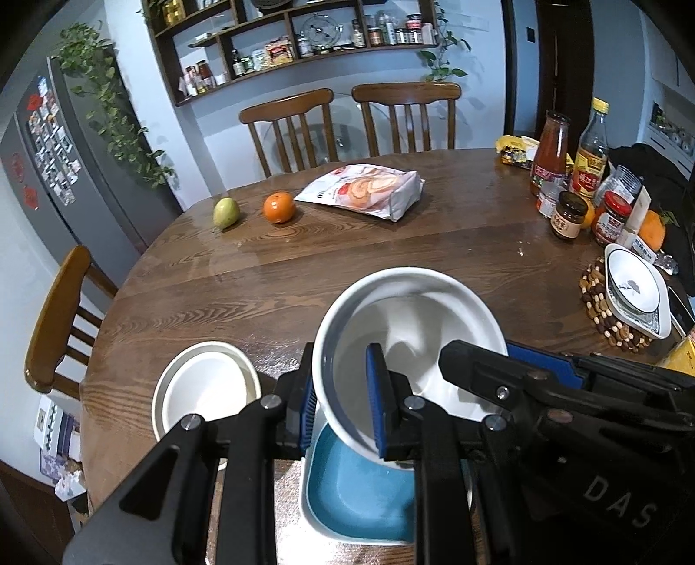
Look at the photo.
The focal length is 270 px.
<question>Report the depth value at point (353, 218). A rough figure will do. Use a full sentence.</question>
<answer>The camera is separated from point (353, 218) by 45 cm.</answer>
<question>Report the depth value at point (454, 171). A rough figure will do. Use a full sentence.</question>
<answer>The camera is separated from point (454, 171) by 52 cm.</answer>
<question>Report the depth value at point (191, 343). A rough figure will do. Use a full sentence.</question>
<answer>The camera is separated from point (191, 343) by 33 cm.</answer>
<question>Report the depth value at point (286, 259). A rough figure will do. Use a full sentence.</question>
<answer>The camera is separated from point (286, 259) by 41 cm.</answer>
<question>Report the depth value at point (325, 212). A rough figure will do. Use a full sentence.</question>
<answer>The camera is separated from point (325, 212) by 48 cm.</answer>
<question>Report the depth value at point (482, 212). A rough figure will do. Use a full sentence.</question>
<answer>The camera is separated from point (482, 212) by 41 cm.</answer>
